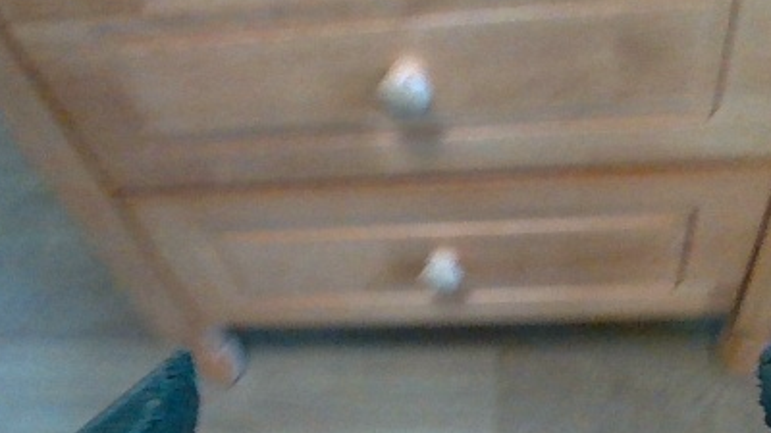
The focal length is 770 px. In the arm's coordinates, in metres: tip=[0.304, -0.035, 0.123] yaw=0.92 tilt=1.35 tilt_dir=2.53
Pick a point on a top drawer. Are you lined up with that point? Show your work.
Top drawer: at (409, 77)
Where the gripper would land if lowered straight down: below the image
Error right in the image ≈ -0.026 m
Error up in the image ≈ 0.237 m
Image right, in the arm's axes = (cos(yaw), sin(yaw)) = (cos(0.92), sin(0.92)) = (0.606, 0.796)
Image up, in the arm's axes = (-sin(yaw), cos(yaw)) = (-0.796, 0.606)
Move = error right · image right + error up · image up = -0.026 · (0.606, 0.796) + 0.237 · (-0.796, 0.606) = (-0.204, 0.123) m
Target = tip + move = (0.304, -0.035) + (-0.204, 0.123) = (0.100, 0.088) m
Length of the move = √((-0.204)² + 0.123²) = 0.238 m
Lined up (within 0.02 m)? 0.238 ≥ 0.02, so no
